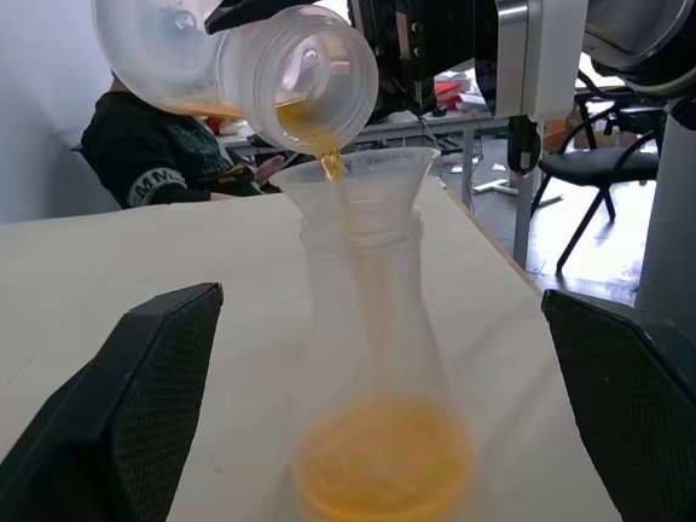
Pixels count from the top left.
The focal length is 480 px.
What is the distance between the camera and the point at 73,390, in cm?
6.0 cm
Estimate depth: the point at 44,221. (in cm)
77.7 cm
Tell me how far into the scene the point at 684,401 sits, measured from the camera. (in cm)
6.0 cm
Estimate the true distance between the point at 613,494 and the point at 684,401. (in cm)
2.5 cm
